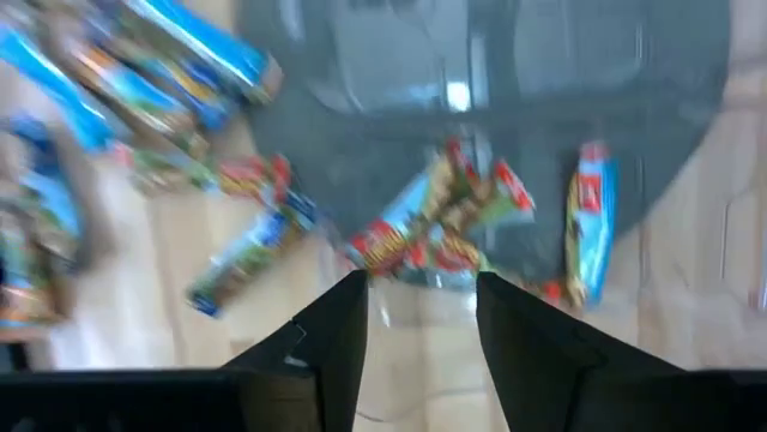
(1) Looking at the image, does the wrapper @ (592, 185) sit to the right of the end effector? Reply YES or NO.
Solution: YES
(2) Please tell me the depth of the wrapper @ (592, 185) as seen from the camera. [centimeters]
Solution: 28.0
